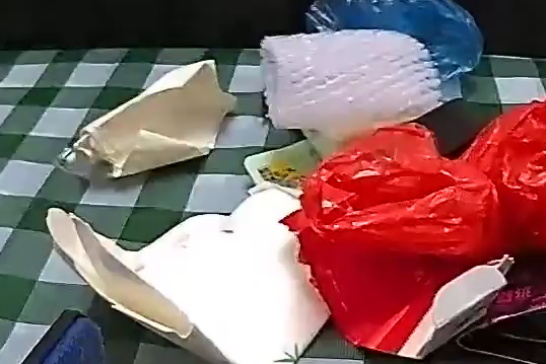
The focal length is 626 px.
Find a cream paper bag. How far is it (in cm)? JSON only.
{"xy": [157, 117], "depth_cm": 32.8}
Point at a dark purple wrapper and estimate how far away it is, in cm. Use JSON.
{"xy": [544, 298], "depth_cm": 23.3}
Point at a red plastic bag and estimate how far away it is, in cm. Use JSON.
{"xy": [450, 208], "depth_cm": 23.4}
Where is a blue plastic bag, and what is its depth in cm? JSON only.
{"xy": [410, 15], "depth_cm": 39.6}
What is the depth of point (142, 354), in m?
0.234
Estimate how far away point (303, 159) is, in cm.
34.0
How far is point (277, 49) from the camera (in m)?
0.305
